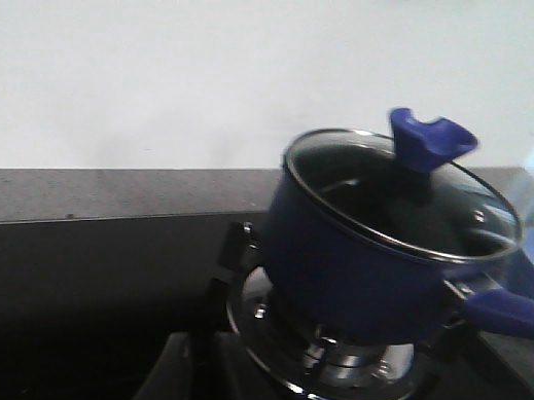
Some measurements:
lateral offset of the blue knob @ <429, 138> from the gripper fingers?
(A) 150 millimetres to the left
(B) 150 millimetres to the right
B
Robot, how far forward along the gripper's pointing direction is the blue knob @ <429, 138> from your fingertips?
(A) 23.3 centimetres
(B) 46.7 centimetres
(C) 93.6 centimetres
A
